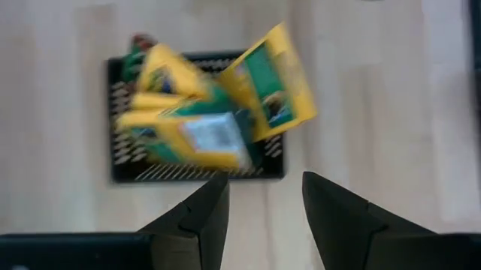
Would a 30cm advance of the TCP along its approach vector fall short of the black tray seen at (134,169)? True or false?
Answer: False.
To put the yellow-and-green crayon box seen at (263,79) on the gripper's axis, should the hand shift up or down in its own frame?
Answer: Shift up.
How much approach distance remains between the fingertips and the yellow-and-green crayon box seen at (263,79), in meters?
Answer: Around 0.095m forward.
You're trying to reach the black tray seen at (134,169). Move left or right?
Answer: For the black tray seen at (134,169), it's left.
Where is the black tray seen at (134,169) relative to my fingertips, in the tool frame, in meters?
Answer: Move 0.128m left, 0.067m down and 0.139m forward.
